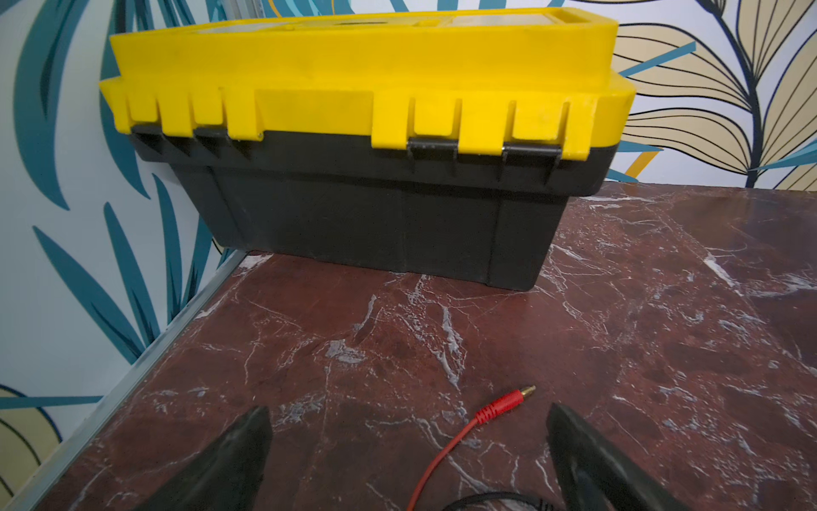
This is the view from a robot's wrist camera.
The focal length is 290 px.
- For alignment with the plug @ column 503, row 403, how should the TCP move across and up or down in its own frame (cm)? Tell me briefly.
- Shift 6.1 cm right and 7.3 cm down.
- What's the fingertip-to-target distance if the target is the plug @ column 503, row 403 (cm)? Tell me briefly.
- It measures 11.2 cm.
